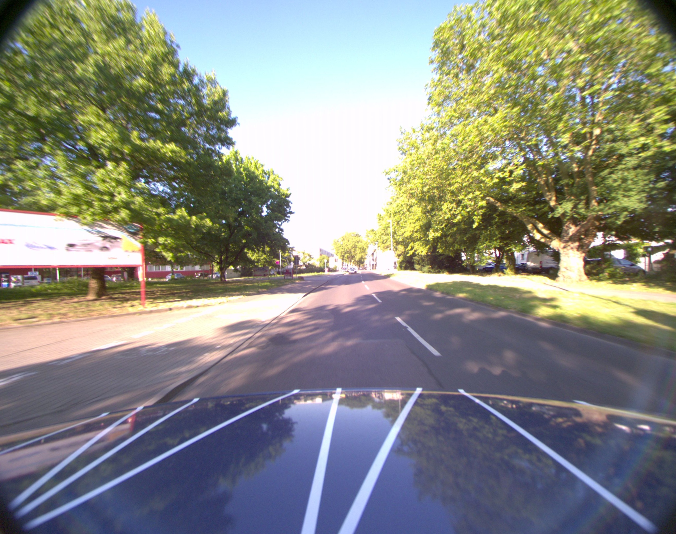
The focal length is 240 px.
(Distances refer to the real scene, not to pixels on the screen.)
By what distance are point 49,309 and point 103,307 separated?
1.59 meters

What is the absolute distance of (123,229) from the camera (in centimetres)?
828

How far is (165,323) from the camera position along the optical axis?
7415 millimetres

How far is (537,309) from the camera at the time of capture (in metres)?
7.20

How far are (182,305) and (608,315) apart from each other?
14185 millimetres

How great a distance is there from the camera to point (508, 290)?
11.3m

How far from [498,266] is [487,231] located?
825 centimetres

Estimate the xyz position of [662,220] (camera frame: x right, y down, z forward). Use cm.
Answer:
(1771, -267, 1302)

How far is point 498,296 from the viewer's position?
32.0 feet

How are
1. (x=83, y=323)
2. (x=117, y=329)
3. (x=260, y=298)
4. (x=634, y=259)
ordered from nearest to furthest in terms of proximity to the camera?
(x=117, y=329)
(x=83, y=323)
(x=260, y=298)
(x=634, y=259)

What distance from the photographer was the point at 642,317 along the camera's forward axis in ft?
19.1

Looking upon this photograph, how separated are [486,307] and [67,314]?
15024 millimetres

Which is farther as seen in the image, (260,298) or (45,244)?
(260,298)

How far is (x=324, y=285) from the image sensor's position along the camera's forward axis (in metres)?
22.1

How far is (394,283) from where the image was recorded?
19.8m

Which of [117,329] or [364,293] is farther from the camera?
[364,293]

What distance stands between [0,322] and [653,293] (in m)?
23.3

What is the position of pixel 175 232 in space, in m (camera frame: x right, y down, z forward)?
(-6.66, -1.52, 9.66)

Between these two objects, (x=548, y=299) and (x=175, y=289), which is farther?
(x=175, y=289)

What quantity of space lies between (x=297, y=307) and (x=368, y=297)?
342 cm

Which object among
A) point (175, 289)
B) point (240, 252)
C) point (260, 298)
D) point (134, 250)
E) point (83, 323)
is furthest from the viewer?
point (240, 252)

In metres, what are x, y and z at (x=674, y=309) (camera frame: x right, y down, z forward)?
(9.01, 1.07, 6.38)

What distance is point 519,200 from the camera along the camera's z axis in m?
21.1
